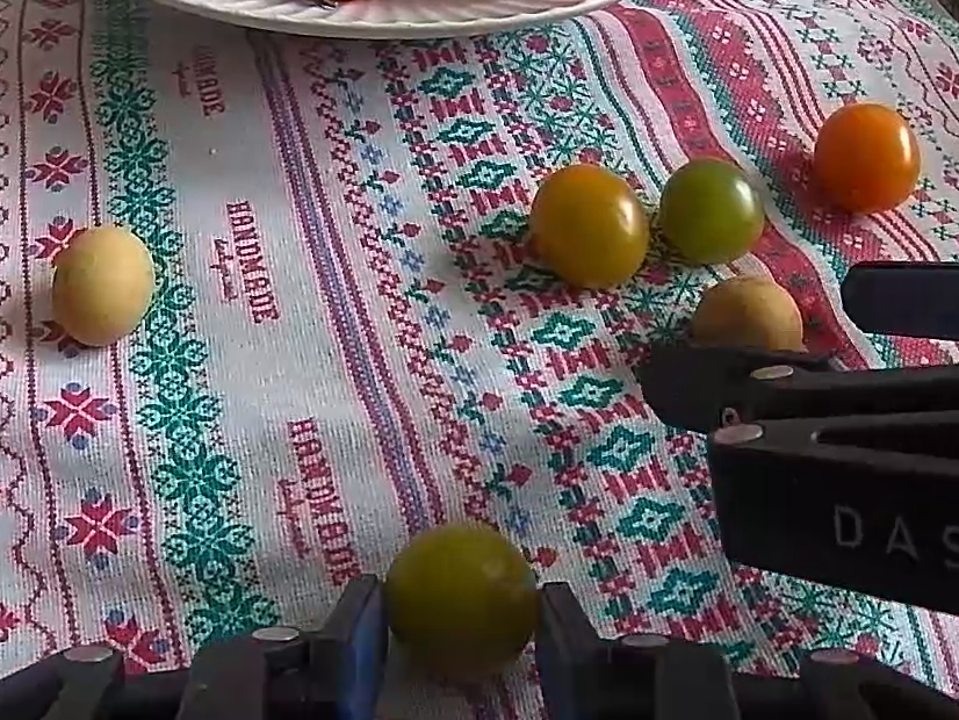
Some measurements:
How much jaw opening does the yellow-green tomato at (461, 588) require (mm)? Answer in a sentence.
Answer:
The yellow-green tomato at (461, 588) is approximately 27 millimetres in width.
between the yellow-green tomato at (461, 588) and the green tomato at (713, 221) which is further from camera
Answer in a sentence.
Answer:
Comparing how far the yellow-green tomato at (461, 588) and the green tomato at (713, 221) are from the camera, the farther is the green tomato.
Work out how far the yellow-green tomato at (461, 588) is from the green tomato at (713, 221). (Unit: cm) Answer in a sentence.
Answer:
Going straight from the yellow-green tomato at (461, 588) to the green tomato at (713, 221) covers 12.1 centimetres.
